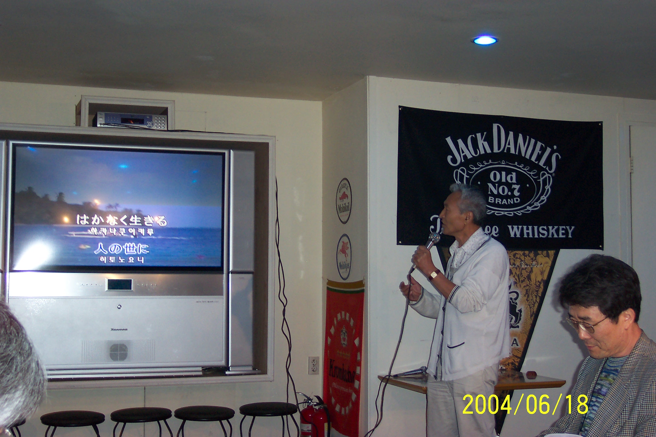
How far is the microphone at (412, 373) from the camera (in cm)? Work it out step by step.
Edges: (392, 377), (427, 367)
Actual span parallel to the image plane ~ 21.1 cm
Apparent span = sqrt((427 - 392)**2 + (377 - 367)**2) = 36 px
Focal length ~ 930 px
Distance from the camera = focal length * actual span / apparent span = 930 * 21.1 / 36 = 545.1 cm
